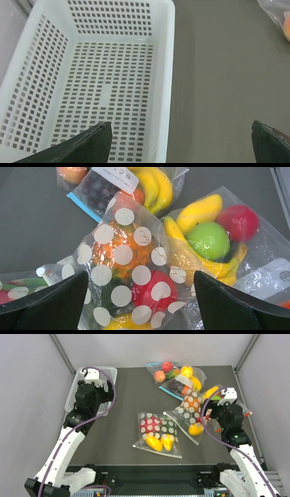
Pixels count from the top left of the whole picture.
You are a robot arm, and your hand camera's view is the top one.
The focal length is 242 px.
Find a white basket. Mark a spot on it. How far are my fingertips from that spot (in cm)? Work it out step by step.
Where the fingertips would meet: at (180, 127), depth: about 14.9 cm
White basket: at (168, 70), depth: about 38.8 cm
Ahead = object depth - fingertip depth = 38.8 - 14.9 = 23.9 cm
Right of the fingertips: about -1.8 cm
Down from the fingertips: about -5.9 cm
Distance = sqrt(ahead^2 + right^2 + down^2) = sqrt(23.9^2 + (-1.8)^2 + (-5.9)^2) = 24.7 cm
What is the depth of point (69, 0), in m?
0.47
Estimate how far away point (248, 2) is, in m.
0.60
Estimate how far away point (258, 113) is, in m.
0.48
